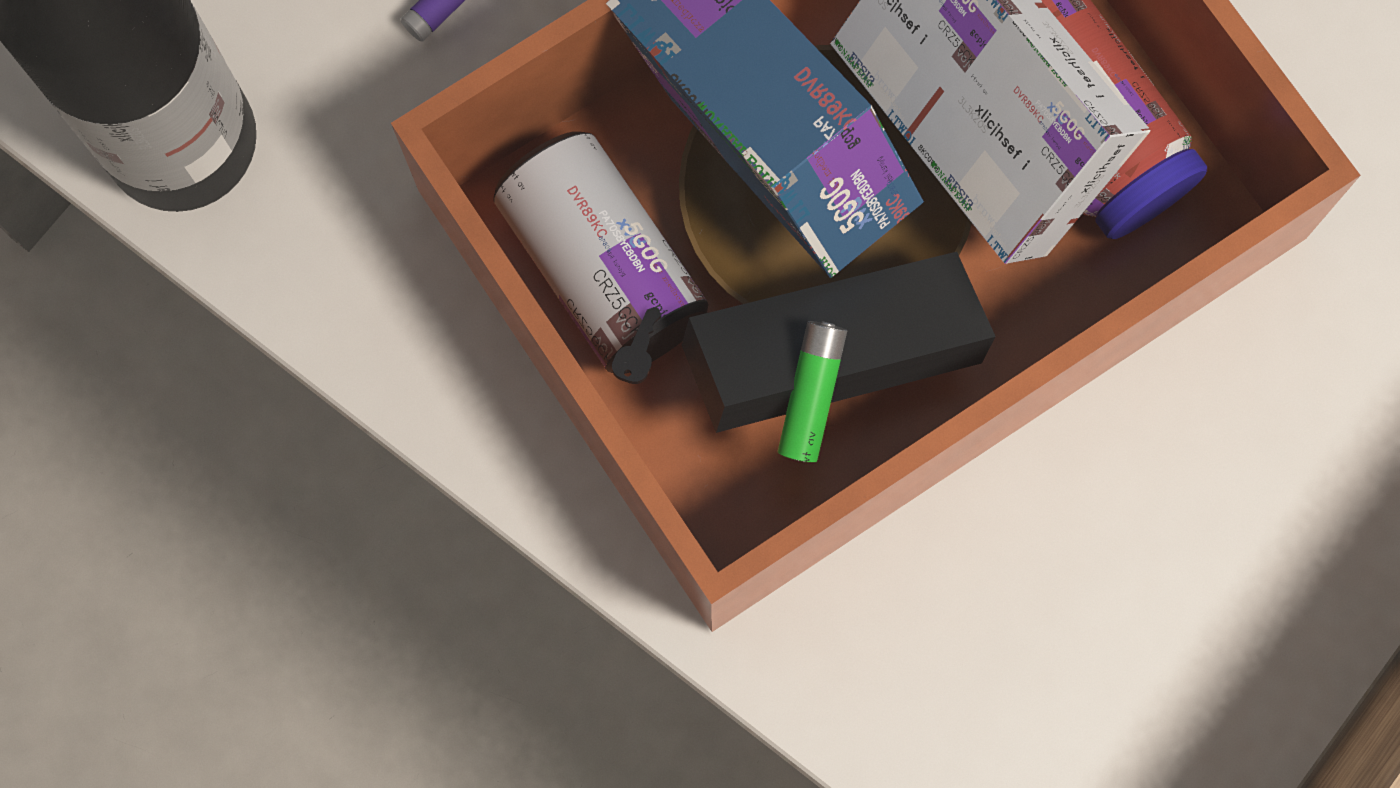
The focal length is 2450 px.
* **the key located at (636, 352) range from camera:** 129 centimeters
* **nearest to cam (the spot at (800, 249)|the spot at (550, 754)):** the spot at (800, 249)
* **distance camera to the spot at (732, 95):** 123 centimeters
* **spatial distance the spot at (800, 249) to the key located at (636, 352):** 14 centimeters
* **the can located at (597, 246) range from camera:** 131 centimeters
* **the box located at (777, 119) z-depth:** 121 centimeters
